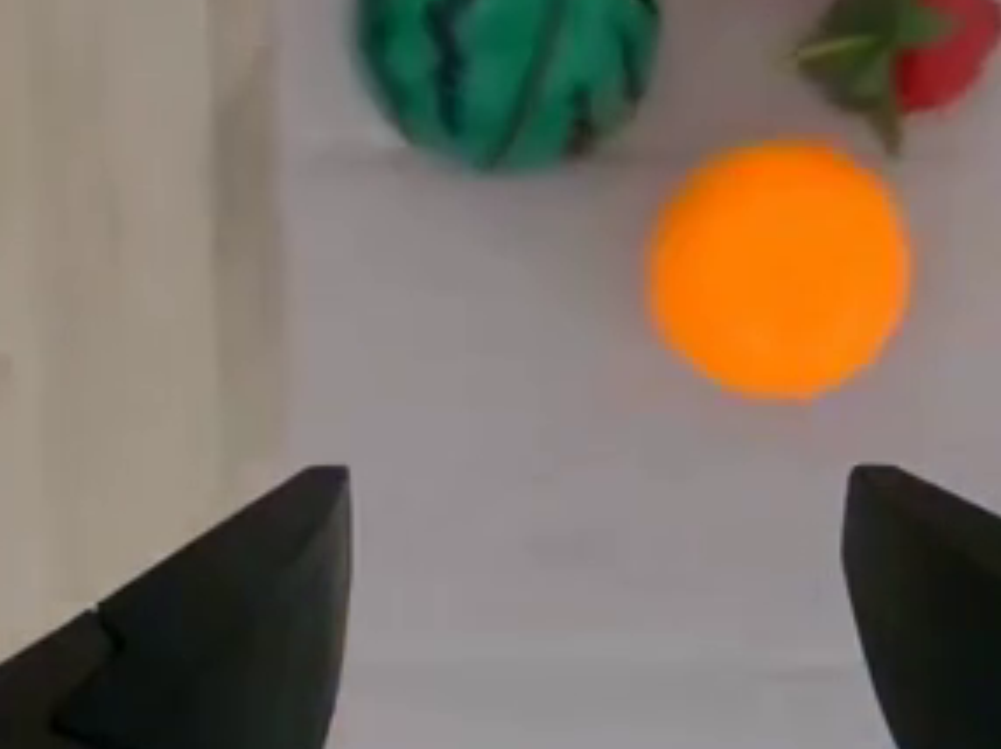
Discarding the one that sits higher in the picture, which of the strawberry @ [894, 57] or the orange @ [778, 250] is kept?
The orange
To drag the orange @ [778, 250] toward the centre of the photo, which way should it be pulled, right or left?
Left
Zoomed in at the top of this image and scrolling down, which of the strawberry @ [894, 57] or the orange @ [778, 250] comes into view first?
The strawberry
